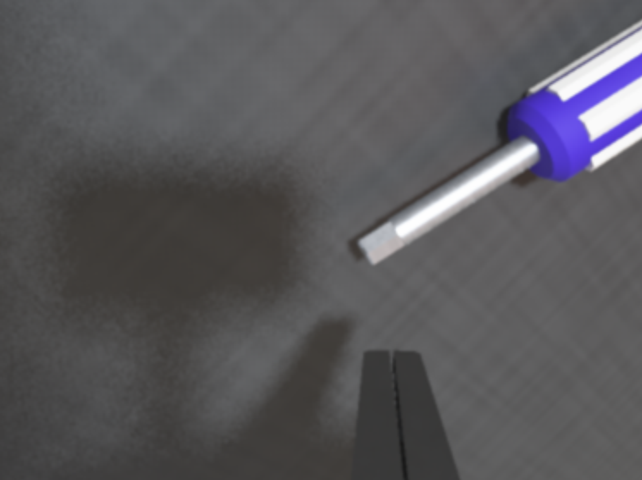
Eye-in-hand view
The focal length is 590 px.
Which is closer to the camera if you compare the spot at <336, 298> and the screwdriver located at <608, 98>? Should be the screwdriver located at <608, 98>.
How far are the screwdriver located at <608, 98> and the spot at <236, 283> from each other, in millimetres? 110 mm or so.
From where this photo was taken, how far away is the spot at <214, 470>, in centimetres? About 19 cm.
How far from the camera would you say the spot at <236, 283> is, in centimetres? 16 cm from the camera.
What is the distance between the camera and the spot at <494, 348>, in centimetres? About 21 cm from the camera.
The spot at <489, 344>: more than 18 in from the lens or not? no
